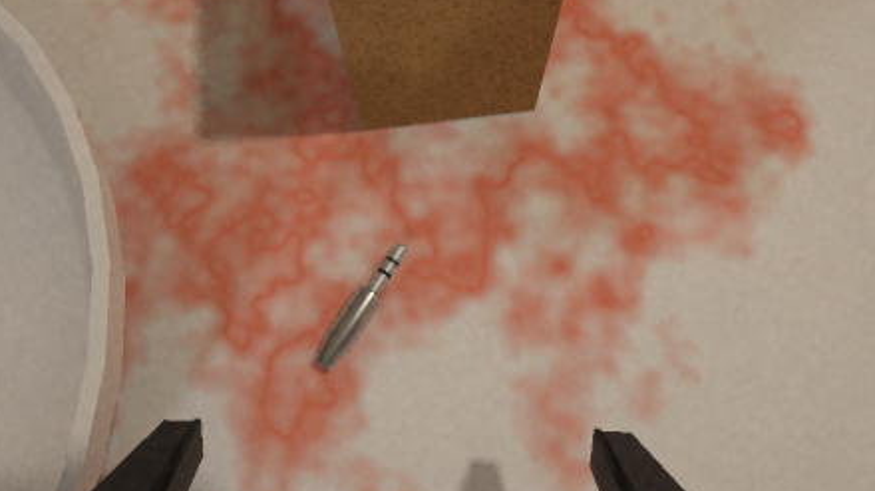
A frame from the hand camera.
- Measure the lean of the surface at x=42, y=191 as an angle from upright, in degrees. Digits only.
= 48
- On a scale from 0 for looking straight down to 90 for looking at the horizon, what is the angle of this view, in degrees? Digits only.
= 16
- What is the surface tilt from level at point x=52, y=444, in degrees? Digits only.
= 39
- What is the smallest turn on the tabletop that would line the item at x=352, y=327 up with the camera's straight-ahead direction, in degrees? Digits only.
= 35
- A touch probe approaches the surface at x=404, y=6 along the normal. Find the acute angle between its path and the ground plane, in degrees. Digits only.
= 0
